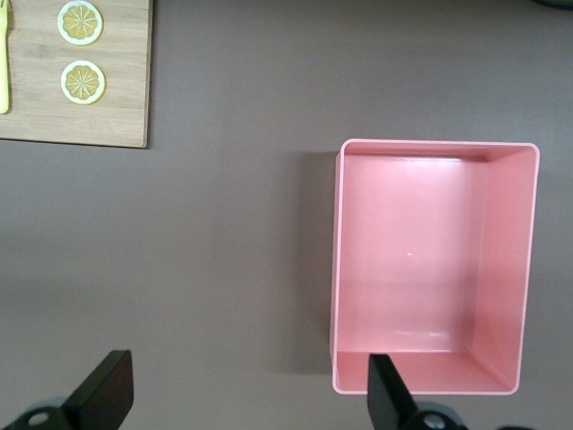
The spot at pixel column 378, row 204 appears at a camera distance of 59.3 cm.
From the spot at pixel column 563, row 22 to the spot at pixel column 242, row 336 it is 64.9 cm.
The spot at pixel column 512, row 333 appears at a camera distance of 53.1 cm.
